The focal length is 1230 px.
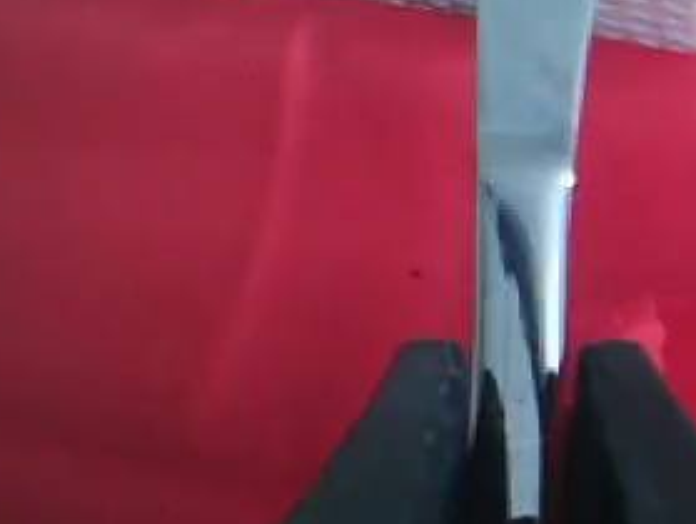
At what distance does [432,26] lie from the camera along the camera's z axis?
33.7 centimetres

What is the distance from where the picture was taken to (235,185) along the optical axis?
1.132 ft

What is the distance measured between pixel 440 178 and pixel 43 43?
13.6 centimetres

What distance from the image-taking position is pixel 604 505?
0.310ft

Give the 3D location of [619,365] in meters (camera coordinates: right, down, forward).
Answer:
(0.024, 0.009, 0.110)

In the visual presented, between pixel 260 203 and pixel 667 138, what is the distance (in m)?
0.111

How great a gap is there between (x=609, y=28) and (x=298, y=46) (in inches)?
3.65

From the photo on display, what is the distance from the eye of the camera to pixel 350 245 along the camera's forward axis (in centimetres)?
32.7

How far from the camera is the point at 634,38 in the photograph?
0.310 m

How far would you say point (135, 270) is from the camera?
0.346 m

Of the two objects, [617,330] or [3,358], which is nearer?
[617,330]

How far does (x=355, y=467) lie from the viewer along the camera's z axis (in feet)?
0.311

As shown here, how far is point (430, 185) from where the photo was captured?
32.5 cm

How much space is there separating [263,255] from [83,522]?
0.251ft

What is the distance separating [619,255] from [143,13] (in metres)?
0.165

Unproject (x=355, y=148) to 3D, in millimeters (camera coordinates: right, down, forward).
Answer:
(2, -31, 335)

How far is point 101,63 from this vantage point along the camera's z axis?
0.373 meters

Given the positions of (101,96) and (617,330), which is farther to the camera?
(101,96)

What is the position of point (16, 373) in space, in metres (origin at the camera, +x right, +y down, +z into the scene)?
(-0.086, 0.028, 0.347)

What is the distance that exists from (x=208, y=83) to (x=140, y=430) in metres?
0.097
